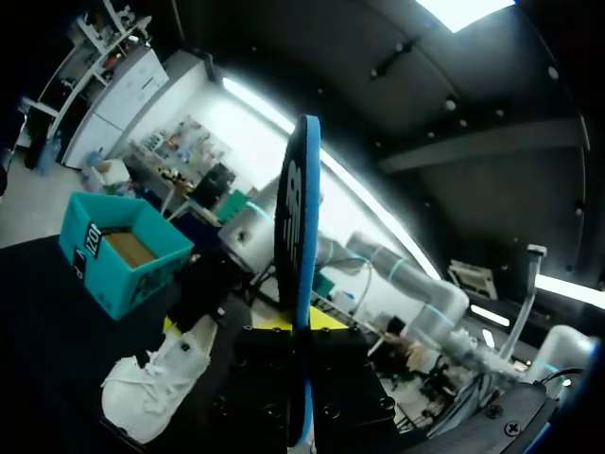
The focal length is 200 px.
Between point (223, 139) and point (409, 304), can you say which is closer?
point (223, 139)

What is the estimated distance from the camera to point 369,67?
1721 millimetres

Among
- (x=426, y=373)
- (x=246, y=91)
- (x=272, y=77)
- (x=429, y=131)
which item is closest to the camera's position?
(x=429, y=131)

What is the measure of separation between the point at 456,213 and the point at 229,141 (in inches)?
164.02

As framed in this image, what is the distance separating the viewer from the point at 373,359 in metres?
3.414

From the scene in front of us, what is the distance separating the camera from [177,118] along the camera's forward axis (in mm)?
2633

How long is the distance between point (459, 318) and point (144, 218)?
1.115m

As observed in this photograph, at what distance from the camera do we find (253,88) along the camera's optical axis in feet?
8.853

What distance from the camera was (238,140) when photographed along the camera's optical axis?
117.14 inches

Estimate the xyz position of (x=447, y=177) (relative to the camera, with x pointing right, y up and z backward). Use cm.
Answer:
(220.2, 83.9, -239.3)

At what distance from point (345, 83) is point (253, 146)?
177.8 centimetres

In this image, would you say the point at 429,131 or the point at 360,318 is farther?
the point at 360,318

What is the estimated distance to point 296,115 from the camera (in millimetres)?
2916

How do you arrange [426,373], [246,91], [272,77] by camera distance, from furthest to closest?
[426,373] → [272,77] → [246,91]

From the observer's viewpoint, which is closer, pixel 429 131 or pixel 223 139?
pixel 429 131

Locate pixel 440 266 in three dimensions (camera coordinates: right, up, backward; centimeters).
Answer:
(319.1, -79.5, -384.0)

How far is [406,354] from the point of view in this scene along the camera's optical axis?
9.651 feet

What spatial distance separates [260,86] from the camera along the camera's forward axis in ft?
8.865

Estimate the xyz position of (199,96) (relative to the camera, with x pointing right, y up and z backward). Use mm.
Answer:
(-1944, 2556, -2728)

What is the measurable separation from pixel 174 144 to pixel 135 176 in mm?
920

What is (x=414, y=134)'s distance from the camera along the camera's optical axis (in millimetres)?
2218

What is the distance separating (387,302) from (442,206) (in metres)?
2.222

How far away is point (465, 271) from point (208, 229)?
421.4 cm
